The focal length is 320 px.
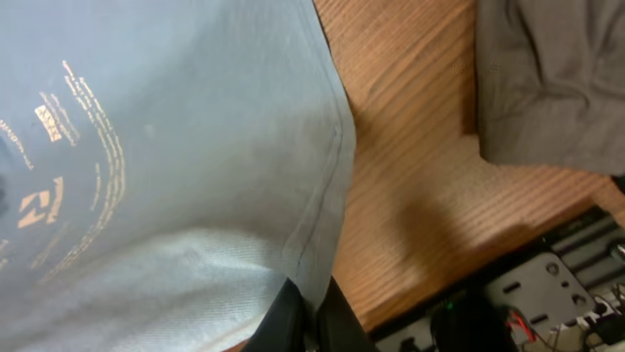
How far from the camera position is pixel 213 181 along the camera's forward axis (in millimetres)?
317

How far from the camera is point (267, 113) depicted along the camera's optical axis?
296mm

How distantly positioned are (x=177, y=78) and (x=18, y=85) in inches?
6.87

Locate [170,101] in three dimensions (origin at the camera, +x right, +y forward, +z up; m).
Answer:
(-0.139, 0.314, 0.073)

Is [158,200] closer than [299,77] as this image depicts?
No

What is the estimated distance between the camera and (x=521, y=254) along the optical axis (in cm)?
28.7

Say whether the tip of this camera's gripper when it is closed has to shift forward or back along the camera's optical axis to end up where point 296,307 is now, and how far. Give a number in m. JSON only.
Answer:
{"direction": "back", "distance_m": 0.024}

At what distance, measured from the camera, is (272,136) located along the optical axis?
29.8cm

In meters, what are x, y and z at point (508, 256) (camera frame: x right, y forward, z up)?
(0.180, 0.285, -0.074)

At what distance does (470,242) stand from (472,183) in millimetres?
60

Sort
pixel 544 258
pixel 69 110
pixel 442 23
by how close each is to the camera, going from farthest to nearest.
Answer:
pixel 69 110
pixel 544 258
pixel 442 23

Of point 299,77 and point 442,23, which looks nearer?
point 442,23

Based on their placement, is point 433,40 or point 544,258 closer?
point 433,40

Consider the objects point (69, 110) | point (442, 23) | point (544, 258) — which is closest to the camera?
point (442, 23)

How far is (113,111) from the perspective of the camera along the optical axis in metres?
0.33

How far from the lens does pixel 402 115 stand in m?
0.28

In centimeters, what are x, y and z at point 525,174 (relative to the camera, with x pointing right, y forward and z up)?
(18.7, 27.1, 0.0)

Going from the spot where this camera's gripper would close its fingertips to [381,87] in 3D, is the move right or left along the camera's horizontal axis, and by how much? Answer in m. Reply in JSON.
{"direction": "right", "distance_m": 0.062}

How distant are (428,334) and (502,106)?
7.42 inches

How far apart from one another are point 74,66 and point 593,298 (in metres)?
0.54

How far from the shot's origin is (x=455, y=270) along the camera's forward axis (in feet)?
0.97

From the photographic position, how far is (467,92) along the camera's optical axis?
261mm

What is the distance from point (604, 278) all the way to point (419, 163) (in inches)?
7.42

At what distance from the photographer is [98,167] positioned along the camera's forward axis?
1.126 feet

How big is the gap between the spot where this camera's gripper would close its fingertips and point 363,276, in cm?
25.5

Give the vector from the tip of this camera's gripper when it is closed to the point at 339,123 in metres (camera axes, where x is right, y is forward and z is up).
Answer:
(0.027, 0.194, 0.081)

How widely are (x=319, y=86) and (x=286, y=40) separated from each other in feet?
0.16
